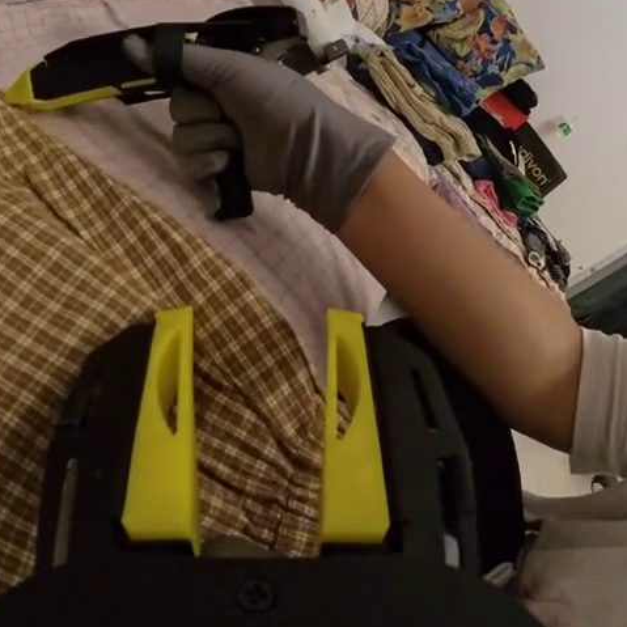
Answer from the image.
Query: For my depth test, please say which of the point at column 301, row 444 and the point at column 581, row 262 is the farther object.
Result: The point at column 581, row 262
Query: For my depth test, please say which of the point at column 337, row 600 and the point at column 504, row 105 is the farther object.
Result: The point at column 504, row 105
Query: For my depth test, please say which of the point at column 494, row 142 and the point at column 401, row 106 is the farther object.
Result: The point at column 494, row 142
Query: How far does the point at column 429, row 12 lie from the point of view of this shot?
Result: Approx. 1.91 meters
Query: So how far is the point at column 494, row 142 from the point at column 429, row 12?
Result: Approx. 1.13 meters
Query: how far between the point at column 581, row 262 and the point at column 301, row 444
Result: Approx. 3.68 meters
